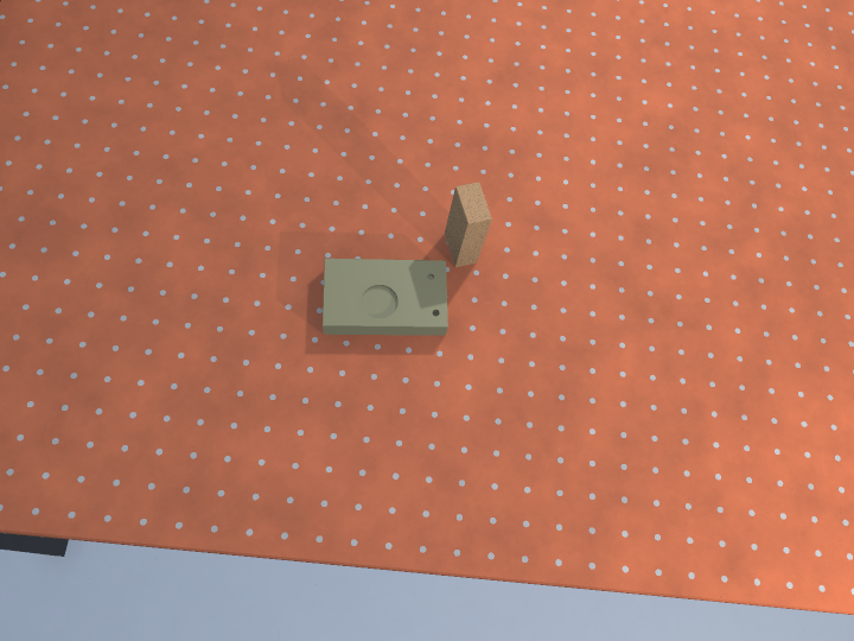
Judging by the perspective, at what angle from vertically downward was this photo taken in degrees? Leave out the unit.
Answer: 22
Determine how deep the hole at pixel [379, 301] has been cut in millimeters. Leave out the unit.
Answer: 4
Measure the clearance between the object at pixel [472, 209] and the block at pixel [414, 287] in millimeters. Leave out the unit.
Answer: 14
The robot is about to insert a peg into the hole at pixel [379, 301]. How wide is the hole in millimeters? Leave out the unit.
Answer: 38
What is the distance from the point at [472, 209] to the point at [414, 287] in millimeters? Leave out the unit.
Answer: 106
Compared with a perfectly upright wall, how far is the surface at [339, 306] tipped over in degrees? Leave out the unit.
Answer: 90
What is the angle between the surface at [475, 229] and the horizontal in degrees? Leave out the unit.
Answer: 90
